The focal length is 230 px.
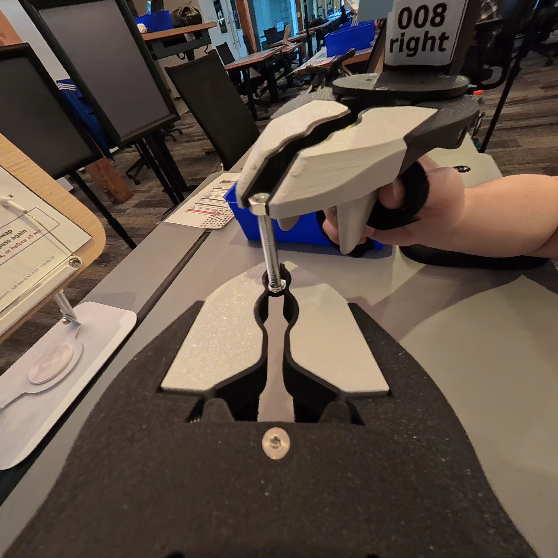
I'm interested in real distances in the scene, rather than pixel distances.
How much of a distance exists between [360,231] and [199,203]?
24.47 inches

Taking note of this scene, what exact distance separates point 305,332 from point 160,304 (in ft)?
1.303

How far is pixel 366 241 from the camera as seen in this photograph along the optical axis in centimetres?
18.9

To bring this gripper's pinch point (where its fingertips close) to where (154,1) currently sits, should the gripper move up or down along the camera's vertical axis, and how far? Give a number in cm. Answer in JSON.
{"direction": "up", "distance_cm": 199.6}

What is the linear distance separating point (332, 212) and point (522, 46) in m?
2.046

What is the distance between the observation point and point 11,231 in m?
0.263

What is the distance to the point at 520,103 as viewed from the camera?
7.528 feet

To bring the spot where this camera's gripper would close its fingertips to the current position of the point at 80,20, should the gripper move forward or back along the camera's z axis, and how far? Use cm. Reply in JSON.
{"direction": "forward", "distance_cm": 43.7}

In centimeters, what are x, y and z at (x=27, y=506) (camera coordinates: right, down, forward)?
(-26.5, 23.9, 24.7)

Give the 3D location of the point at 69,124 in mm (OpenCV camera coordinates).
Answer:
(-701, -518, 785)

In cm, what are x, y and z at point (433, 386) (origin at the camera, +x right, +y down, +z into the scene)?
(4.3, 3.0, 6.6)

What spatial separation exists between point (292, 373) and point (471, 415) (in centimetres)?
25.9

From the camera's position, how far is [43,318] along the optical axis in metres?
1.602

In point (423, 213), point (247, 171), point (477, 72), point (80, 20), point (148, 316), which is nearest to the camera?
point (247, 171)

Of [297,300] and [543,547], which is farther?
[543,547]

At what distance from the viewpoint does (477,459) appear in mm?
51

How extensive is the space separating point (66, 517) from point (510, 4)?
2.526 m

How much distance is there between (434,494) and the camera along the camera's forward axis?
0.043 meters

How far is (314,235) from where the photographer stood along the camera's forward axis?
41.9cm

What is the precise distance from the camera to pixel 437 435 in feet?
0.180

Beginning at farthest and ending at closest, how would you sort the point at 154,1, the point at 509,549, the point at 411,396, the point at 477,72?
1. the point at 154,1
2. the point at 477,72
3. the point at 411,396
4. the point at 509,549

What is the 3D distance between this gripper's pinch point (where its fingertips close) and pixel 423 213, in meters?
0.113

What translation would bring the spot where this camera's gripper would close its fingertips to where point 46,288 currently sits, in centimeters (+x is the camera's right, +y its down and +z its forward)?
(-26.3, 1.9, 12.1)

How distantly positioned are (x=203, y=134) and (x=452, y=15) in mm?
4812

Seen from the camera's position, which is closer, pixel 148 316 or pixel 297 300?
pixel 297 300

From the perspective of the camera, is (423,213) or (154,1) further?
(154,1)

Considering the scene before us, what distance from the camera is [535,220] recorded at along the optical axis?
0.761 ft
